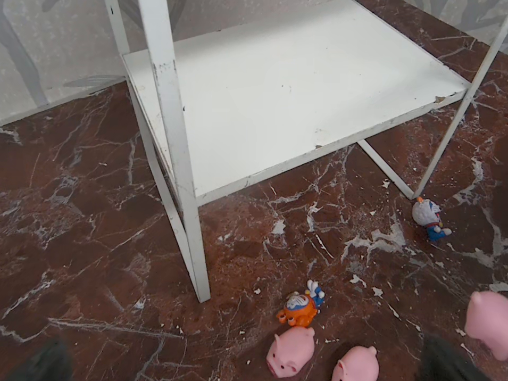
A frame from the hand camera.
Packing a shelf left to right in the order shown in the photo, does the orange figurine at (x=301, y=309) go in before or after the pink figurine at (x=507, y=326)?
Before.
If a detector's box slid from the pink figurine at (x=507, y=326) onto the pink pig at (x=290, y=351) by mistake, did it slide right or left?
Left.
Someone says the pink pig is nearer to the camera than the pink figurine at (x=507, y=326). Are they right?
No.
